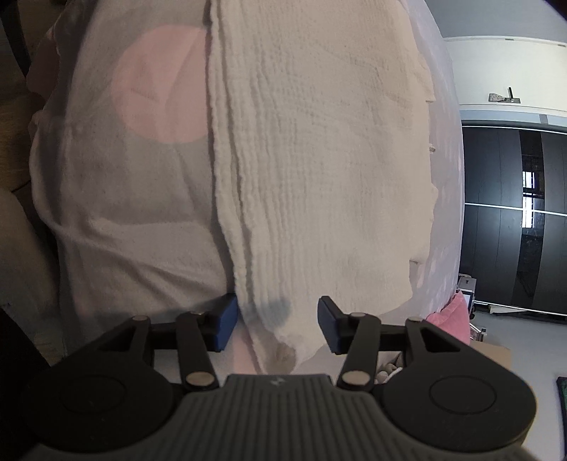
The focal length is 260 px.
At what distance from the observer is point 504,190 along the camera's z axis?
5.830 ft

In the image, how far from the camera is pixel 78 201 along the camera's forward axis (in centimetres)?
9.5

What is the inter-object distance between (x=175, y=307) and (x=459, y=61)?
3.095 meters

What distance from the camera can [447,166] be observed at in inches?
28.82

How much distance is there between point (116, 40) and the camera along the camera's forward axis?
0.284ft

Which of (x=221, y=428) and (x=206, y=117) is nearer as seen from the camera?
(x=221, y=428)

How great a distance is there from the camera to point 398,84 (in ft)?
0.969

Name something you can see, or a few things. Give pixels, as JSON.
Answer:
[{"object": "dark wardrobe", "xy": [513, 220]}]

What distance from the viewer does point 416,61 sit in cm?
38.6

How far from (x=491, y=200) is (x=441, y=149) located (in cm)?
197.1

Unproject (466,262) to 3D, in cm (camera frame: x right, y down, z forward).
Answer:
(180.0, 22.5, 210.4)

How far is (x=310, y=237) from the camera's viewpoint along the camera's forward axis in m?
0.202

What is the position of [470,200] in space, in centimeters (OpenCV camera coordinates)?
(180.9, -37.1, 203.0)

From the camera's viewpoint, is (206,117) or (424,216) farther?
(424,216)

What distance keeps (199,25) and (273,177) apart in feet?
0.364

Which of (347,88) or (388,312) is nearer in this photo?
(347,88)

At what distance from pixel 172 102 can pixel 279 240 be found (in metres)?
0.110

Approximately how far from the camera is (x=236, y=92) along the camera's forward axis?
138 millimetres
